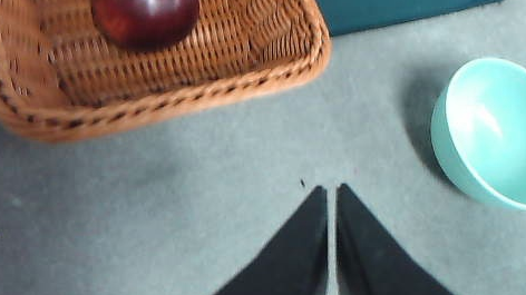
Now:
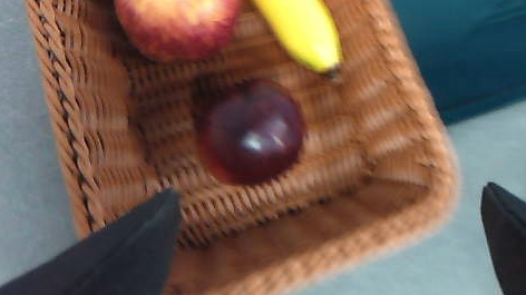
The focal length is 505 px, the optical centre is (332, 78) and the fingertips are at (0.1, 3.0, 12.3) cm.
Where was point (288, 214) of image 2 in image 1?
[181, 85]
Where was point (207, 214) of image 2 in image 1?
[101, 80]
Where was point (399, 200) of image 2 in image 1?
[280, 63]
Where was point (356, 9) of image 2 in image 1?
out of view
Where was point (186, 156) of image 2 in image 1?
[82, 31]
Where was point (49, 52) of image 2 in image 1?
out of view
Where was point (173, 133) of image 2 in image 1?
[70, 10]
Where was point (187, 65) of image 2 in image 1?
out of view
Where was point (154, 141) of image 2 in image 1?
[49, 16]
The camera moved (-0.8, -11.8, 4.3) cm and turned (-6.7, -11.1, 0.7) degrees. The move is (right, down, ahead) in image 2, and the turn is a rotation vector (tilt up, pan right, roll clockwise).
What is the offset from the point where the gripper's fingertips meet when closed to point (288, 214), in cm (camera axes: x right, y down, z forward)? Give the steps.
Match in image 1: (181, 85)
Lens distortion: small
Without the rotation = (181, 85) rotated by (6.7, 11.1, -0.7) degrees = (282, 28)
Disparity in y = 28 - 214 = -186 px
Pixels from centre = 28 - 78 = -50 px
Depth = (focal length · move down - pixels from centre · move ahead) / disparity = (505 · (-11.8) - (-50) · 4.3) / (-186) = (-5959 - (-215)) / (-186) = -5744 / (-186) = 30.9 cm
Right of the camera = (x - centre x) · depth / focal length = (288 - 332) · 30.9 / 505 = -2.7 cm
Down from the camera = (y - centre y) · depth / focal length = (214 - 78) · 30.9 / 505 = 8.3 cm
From the fingertips = (right, down, depth) - fingertips = (-2.7, 8.3, 30.9) - (0.1, 3.0, 12.3) = (-2.8, 5.3, 18.6) cm
If I closed now, would that point be between the fingertips? no
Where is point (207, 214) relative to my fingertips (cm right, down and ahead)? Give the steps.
Match in image 1: (101, 80)
Lens distortion: small
Without the rotation = (101, 80) rotated by (6.7, 11.1, -0.7) degrees = (210, 24)
Disparity in y = 24 - 214 = -190 px
Pixels from centre = 24 - 78 = -54 px
Depth = (focal length · move down - pixels from centre · move ahead) / disparity = (505 · (-11.8) - (-54) · 4.3) / (-190) = (-5959 - (-232.2)) / (-190) = -5726.8 / (-190) = 30.1 cm
Right of the camera = (x - centre x) · depth / focal length = (207 - 332) · 30.1 / 505 = -7.5 cm
Down from the camera = (y - centre y) · depth / focal length = (214 - 78) · 30.1 / 505 = 8.1 cm
From the fingertips = (right, down, depth) - fingertips = (-7.5, 8.1, 30.1) - (0.1, 3.0, 12.3) = (-7.6, 5.1, 17.8) cm
If I closed now, would that point be between the fingertips? no
